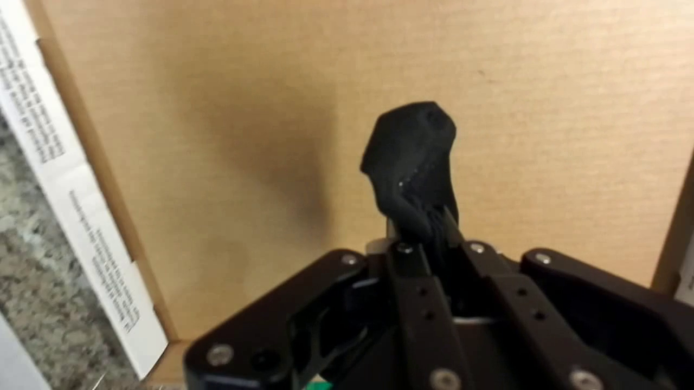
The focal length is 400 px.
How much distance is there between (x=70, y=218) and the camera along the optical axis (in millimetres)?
244

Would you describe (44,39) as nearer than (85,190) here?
Yes

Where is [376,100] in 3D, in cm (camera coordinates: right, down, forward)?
(1.6, -5.6, 23.5)

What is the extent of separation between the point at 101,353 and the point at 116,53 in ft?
0.830

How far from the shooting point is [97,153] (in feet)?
0.833

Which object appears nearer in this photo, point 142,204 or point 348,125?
point 348,125

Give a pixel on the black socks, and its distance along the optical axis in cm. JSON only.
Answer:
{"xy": [410, 146], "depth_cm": 13.0}

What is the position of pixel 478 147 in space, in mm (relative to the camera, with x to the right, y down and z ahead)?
(80, -30, 247)

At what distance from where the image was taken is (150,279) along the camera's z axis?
0.977ft

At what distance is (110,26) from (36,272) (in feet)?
0.652

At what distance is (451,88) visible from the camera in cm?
23.0

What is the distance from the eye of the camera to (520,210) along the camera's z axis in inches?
10.54

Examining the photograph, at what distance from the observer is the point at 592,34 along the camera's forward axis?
21.6cm

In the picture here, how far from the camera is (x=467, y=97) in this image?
233mm

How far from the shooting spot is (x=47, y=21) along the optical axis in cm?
21.9

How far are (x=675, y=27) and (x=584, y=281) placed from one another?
192 mm

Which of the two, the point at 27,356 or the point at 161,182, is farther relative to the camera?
the point at 27,356

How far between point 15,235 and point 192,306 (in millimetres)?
132
